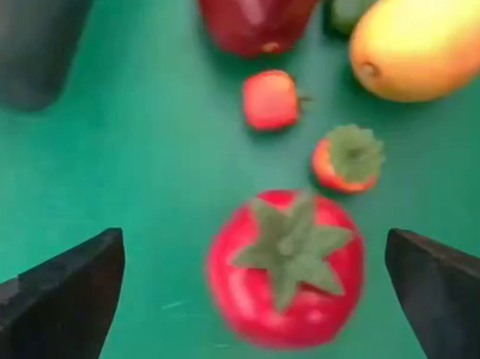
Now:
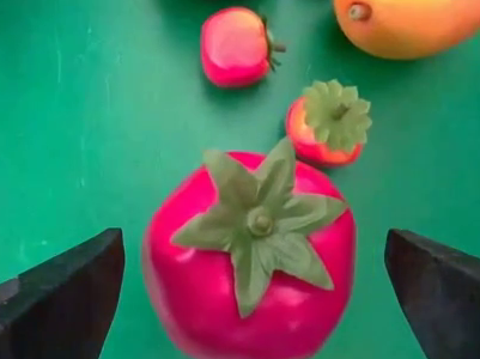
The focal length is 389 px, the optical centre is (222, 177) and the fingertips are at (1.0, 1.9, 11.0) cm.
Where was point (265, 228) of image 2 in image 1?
[292, 251]
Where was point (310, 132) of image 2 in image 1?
[331, 169]
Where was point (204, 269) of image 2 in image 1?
[251, 281]
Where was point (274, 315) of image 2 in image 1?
[301, 312]
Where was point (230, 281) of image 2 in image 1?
[269, 289]
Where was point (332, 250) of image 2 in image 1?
[343, 267]
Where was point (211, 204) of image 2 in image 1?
[254, 236]
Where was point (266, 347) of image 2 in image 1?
[297, 334]
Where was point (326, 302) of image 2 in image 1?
[339, 303]
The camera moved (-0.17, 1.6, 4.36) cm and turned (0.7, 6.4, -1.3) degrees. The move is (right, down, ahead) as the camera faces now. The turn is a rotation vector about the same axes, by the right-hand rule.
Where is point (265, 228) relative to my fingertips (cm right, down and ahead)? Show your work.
In image 1: (292, 251)
Lens distortion: small
Without the rotation = (292, 251) rotated by (-0.7, -6.4, 1.3) degrees = (246, 256)
Disparity in y = 256 - 228 = 28 px
Pixels from centre = 256 - 177 = 79 px
Depth = (focal length * move down - pixels from centre * move ahead) / disparity = (389 * 1.6 - 79 * 4.36) / 28 = (622.4 - 344.44) / 28 = 277.96 / 28 = 9.9 cm
Right of the camera = (x - centre x) * depth / focal length = (265 - 222) * 9.9 / 389 = 1.1 cm
Down from the camera = (y - centre y) * depth / focal length = (228 - 177) * 9.9 / 389 = 1.3 cm
From the fingertips = (right, down, depth) - fingertips = (1.1, 1.3, 9.9) - (1.0, 1.9, 11.0) = (0.1, -0.6, -1.1) cm
Between the fingers? yes
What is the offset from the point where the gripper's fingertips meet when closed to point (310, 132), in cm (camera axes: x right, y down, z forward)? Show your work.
In image 1: (331, 169)
Lens distortion: small
Without the rotation = (331, 169) rotated by (-0.7, -6.4, 1.3) degrees = (285, 176)
Disparity in y = 176 - 132 = 44 px
Pixels from centre = 176 - 177 = -1 px
Depth = (focal length * move down - pixels from centre * move ahead) / disparity = (389 * 1.6 - (-1) * 4.36) / 44 = (622.4 - (-4.36)) / 44 = 626.76 / 44 = 14.2 cm
Right of the camera = (x - centre x) * depth / focal length = (310 - 222) * 14.2 / 389 = 3.2 cm
Down from the camera = (y - centre y) * depth / focal length = (132 - 177) * 14.2 / 389 = -1.6 cm
From the fingertips = (right, down, depth) - fingertips = (3.2, -1.6, 14.2) - (1.0, 1.9, 11.0) = (2.2, -3.5, 3.2) cm
Between the fingers? no
